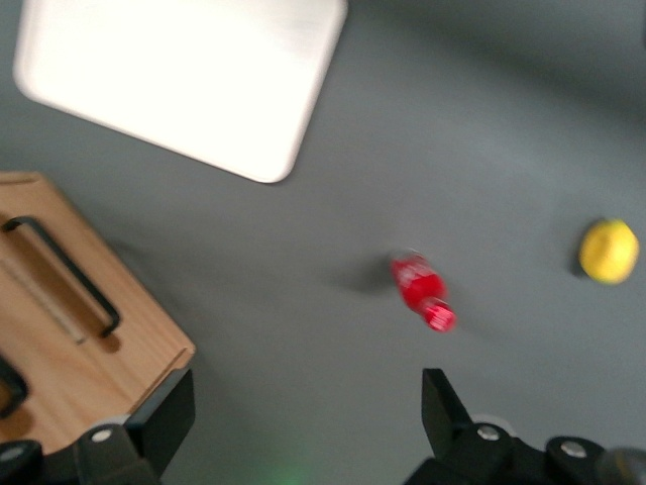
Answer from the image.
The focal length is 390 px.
Work out which of the surface at (545, 199) and the bottle at (419, 293) is closer to the camera.
[1] the surface at (545, 199)
[2] the bottle at (419, 293)
[2] the bottle at (419, 293)
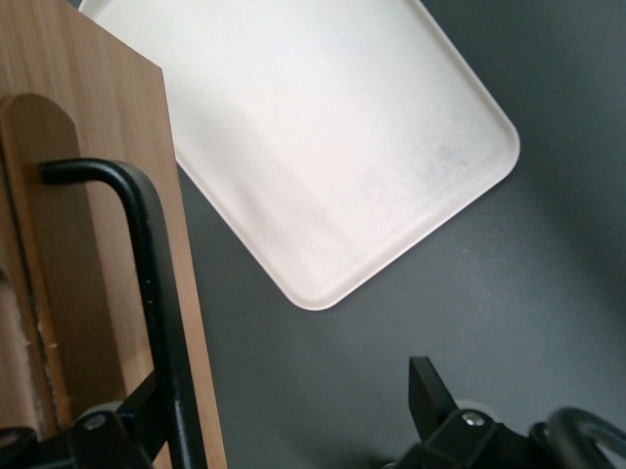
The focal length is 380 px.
Work out which of the handle at (161, 293) and the surface at (256, 167) is closer to the camera.
[1] the surface at (256, 167)
[2] the handle at (161, 293)
[2] the handle at (161, 293)
